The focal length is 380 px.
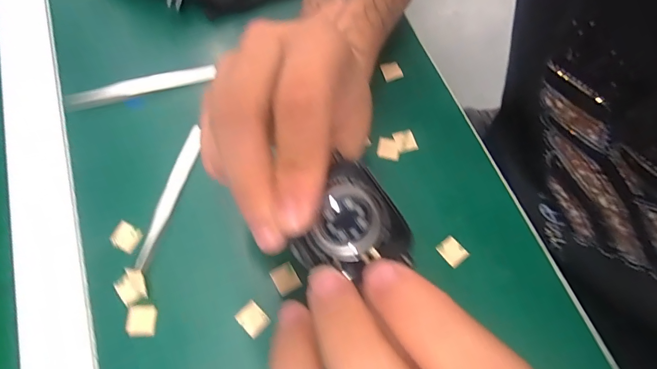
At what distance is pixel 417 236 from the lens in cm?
26.8

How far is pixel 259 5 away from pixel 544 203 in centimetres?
29.4

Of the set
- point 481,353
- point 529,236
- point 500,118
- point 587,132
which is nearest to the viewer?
point 481,353

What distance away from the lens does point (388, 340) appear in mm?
96

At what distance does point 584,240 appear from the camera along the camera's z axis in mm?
265

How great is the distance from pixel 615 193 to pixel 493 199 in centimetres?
7.1

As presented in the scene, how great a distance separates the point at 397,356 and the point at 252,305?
0.170 m

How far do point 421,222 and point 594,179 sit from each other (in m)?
0.115

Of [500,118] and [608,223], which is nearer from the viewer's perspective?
[608,223]

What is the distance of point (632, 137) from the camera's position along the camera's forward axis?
21.1 centimetres

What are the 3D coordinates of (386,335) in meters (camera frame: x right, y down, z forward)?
(0.015, 0.039, 0.098)

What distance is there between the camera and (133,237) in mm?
259

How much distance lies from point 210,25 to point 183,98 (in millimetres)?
80

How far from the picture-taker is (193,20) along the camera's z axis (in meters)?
0.331

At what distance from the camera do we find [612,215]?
24.3cm

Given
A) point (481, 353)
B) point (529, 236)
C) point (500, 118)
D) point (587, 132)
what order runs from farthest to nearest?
point (500, 118) > point (529, 236) > point (587, 132) > point (481, 353)

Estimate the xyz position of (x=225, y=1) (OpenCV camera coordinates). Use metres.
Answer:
(-0.091, -0.161, 0.335)

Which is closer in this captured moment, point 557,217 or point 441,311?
point 441,311

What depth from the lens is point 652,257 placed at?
218 millimetres

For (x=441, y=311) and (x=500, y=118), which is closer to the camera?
(x=441, y=311)

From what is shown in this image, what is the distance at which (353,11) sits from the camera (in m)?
0.243

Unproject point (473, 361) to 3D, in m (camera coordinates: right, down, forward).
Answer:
(0.032, 0.038, 0.083)

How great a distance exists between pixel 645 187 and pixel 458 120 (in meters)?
0.128
